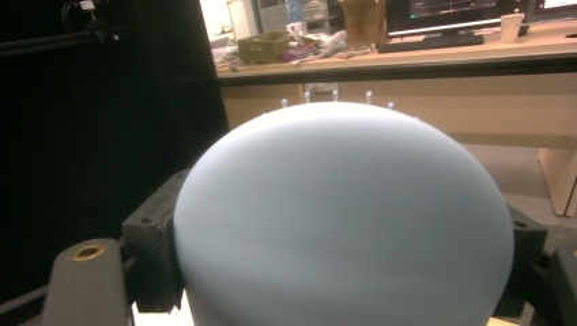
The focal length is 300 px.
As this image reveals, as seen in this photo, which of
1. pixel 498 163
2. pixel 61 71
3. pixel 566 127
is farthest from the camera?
pixel 498 163

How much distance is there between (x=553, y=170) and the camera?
58.99 inches

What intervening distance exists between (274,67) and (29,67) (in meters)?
1.027

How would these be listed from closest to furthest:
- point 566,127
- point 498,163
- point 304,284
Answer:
point 304,284, point 566,127, point 498,163

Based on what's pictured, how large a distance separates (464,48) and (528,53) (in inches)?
20.95

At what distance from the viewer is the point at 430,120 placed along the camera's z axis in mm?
1443

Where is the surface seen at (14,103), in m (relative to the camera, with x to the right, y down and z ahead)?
(-0.847, -0.183, 0.910)

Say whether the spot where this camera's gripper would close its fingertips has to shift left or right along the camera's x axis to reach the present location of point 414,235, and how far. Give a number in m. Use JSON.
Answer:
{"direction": "right", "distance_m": 0.018}

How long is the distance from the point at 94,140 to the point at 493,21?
1882 mm

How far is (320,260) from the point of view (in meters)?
0.063

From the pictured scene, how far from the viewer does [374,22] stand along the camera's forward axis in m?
1.566

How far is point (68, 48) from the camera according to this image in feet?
3.401

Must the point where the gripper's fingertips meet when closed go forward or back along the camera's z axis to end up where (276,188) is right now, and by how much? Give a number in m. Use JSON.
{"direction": "back", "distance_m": 0.047}

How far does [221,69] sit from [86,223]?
3.506 ft

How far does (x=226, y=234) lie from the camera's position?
0.067 m

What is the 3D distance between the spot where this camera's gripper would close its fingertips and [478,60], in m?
0.907

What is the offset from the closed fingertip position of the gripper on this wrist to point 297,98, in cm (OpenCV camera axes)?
(4.5, -38.0, 160.1)

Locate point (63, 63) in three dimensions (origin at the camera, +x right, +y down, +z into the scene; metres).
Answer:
(-0.784, -0.349, 1.023)

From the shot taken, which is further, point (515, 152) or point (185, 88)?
point (515, 152)

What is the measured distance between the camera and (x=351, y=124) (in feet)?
0.215

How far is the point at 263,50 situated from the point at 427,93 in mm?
923

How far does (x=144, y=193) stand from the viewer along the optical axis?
130.1 cm

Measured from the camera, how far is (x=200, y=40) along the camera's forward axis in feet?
3.974

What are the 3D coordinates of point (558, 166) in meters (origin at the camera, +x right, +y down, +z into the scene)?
(1.300, 0.017, 1.412)

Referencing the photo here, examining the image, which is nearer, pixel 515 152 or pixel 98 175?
pixel 98 175

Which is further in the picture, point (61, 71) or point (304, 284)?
point (61, 71)

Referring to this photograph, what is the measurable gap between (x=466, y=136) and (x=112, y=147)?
156.8cm
